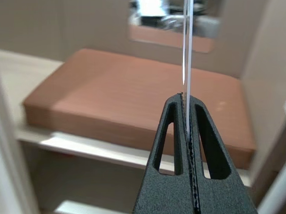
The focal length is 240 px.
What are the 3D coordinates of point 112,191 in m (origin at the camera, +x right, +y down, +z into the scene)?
(-0.119, 0.344, 0.980)

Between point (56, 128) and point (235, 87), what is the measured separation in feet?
2.10

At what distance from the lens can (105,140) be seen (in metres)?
0.72

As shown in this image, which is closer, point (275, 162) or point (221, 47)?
point (275, 162)

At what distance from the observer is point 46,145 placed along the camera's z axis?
0.71m

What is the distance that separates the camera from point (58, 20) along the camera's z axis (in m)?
1.00

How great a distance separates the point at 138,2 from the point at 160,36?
0.15 m

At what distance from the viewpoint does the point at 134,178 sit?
1031mm

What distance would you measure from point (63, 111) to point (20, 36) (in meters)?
0.57

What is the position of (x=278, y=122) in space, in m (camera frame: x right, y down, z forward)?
(0.317, 0.037, 0.536)

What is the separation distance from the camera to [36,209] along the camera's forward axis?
831 millimetres

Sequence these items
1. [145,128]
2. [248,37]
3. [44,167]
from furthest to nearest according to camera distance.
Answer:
1. [44,167]
2. [248,37]
3. [145,128]

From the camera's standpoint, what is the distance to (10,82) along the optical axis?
93.4 centimetres

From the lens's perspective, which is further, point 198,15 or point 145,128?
point 198,15

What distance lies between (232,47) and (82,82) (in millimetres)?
577

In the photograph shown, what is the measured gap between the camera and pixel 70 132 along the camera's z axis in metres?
0.73

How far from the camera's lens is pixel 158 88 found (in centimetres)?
82.8

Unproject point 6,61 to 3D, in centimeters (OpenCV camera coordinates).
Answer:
(-56.4, -18.5, 105.3)

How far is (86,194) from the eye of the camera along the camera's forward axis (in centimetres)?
96.1

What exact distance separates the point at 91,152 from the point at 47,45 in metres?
0.61

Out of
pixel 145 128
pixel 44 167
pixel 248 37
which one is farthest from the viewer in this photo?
pixel 44 167

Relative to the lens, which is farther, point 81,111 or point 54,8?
point 54,8

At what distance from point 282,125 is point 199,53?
0.52 meters
